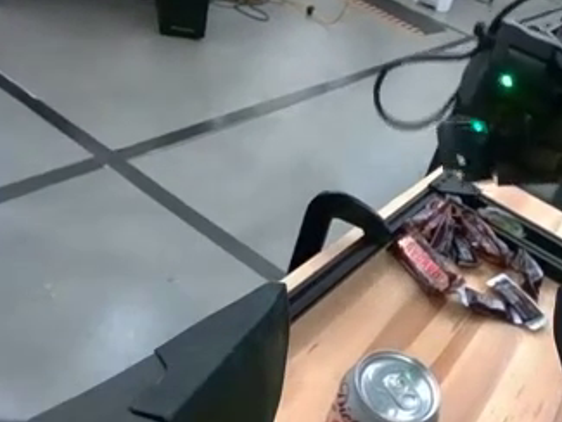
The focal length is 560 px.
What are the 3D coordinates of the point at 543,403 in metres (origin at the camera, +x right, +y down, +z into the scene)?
(0.250, 0.185, 0.498)

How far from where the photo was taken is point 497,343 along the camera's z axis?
0.552 metres

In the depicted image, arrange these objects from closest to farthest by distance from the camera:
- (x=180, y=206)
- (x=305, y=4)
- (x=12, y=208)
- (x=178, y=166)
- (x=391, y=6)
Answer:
(x=12, y=208) → (x=180, y=206) → (x=178, y=166) → (x=305, y=4) → (x=391, y=6)

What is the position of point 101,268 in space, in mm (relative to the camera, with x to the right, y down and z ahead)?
(-522, 173, 1774)

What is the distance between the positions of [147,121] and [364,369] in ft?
7.594

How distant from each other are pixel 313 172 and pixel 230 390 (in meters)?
2.405

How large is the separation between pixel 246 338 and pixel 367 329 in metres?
0.475

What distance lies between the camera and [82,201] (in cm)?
201.5

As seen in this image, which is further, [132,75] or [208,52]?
[208,52]

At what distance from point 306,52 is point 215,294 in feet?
7.475

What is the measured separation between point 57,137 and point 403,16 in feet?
11.616

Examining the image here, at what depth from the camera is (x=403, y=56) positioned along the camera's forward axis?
13.095 ft

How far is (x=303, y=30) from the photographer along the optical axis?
154.65 inches

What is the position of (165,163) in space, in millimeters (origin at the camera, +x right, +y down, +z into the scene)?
(-439, -186, 2302)

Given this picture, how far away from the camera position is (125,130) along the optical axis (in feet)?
7.990

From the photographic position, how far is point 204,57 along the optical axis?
10.507 ft

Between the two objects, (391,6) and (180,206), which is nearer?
(180,206)

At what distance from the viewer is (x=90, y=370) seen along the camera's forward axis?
4.856ft

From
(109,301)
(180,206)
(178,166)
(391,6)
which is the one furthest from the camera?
(391,6)

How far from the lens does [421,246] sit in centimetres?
62.2

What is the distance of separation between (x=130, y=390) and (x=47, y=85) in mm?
2768

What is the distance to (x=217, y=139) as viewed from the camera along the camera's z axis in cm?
253.6

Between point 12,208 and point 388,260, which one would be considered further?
point 12,208
